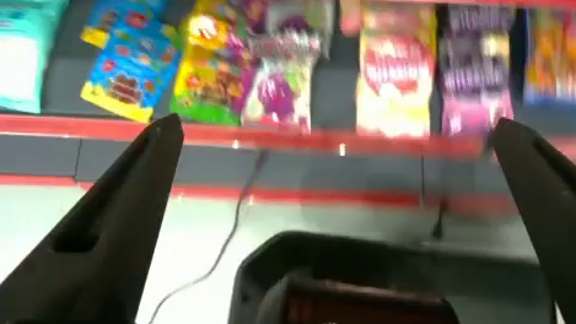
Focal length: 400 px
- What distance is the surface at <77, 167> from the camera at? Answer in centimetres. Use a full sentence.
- The surface at <77, 167> has a depth from the camera of 100.3 cm.
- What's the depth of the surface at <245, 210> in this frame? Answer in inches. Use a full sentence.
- In this image, the depth of the surface at <245, 210> is roughly 42.2 in.
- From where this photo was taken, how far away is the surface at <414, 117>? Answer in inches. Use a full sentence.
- Along the camera's viewing axis, the surface at <414, 117> is 23.5 in out.
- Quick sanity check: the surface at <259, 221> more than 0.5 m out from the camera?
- yep
